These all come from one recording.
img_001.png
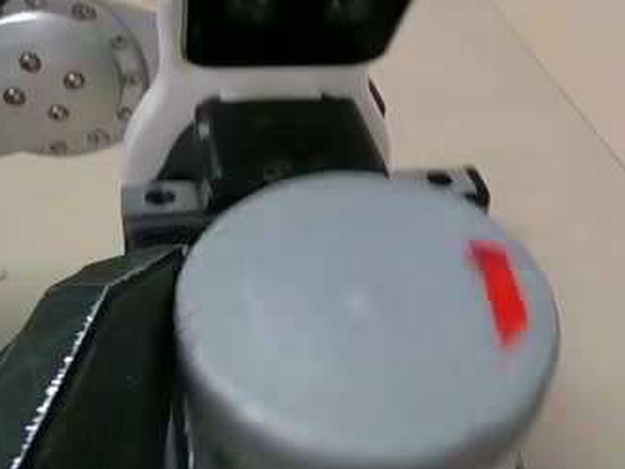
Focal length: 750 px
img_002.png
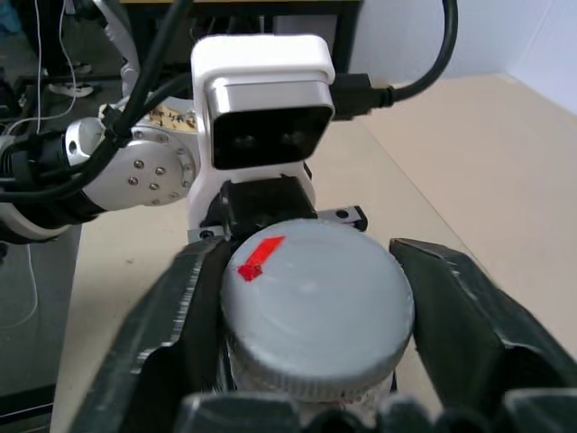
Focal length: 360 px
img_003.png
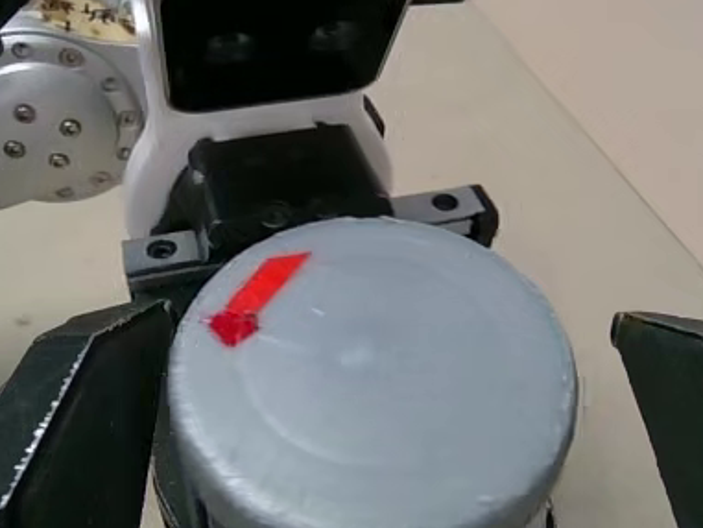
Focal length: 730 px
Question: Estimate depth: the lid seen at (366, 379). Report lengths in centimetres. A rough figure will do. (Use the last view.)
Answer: 8 centimeters

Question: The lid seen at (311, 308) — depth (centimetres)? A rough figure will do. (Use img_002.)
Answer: 8 centimeters

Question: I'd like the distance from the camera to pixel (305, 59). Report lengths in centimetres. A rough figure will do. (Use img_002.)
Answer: 11 centimeters

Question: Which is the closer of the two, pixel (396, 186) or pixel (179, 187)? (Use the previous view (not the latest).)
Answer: pixel (179, 187)

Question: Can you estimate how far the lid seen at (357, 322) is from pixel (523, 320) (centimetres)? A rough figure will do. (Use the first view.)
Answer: 2 centimeters

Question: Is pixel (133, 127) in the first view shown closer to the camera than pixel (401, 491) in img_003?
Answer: no

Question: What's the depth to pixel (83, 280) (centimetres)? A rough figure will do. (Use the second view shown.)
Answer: 33 centimeters

